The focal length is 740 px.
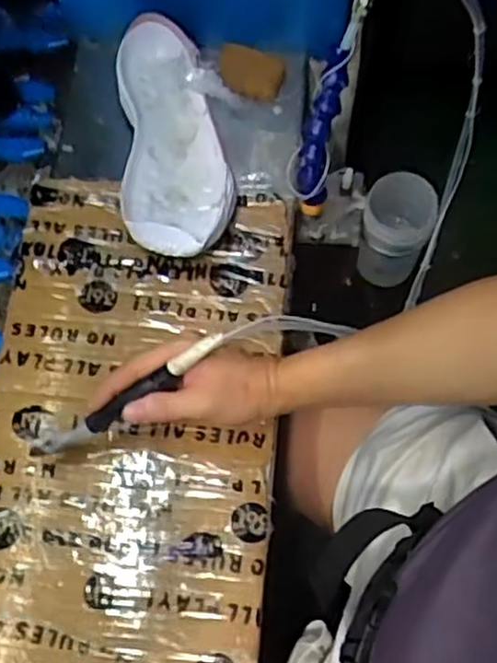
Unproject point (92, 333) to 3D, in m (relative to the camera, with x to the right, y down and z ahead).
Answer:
(-0.135, 0.003, 0.644)

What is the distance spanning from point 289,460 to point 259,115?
1.180 feet

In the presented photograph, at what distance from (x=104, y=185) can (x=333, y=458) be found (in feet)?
1.170

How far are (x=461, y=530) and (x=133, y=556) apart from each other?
0.880 ft

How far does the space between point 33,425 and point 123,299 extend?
0.443ft

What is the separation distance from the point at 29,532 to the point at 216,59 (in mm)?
466

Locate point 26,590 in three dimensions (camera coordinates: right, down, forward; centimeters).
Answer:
(-17.1, 20.0, 55.9)

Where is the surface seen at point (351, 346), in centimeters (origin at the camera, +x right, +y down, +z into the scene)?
(7.7, 1.2, 55.5)

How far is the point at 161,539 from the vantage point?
57.5 cm

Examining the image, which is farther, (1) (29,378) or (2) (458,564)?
(1) (29,378)

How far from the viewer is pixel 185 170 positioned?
2.290 feet

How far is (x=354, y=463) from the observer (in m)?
0.703

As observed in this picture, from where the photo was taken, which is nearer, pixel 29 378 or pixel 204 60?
pixel 29 378

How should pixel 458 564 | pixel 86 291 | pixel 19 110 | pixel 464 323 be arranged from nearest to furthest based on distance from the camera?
pixel 458 564, pixel 464 323, pixel 86 291, pixel 19 110

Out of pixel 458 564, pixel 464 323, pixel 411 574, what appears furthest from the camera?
pixel 464 323

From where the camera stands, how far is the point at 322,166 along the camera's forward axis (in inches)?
25.85

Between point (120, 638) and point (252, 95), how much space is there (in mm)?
513

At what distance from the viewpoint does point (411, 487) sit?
0.630 m

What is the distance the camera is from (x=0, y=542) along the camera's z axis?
57.3 cm

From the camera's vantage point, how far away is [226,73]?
0.729 metres

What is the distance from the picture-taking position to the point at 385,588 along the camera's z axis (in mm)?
470

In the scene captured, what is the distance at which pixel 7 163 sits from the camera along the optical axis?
0.806 meters

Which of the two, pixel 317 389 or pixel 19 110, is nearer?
pixel 317 389
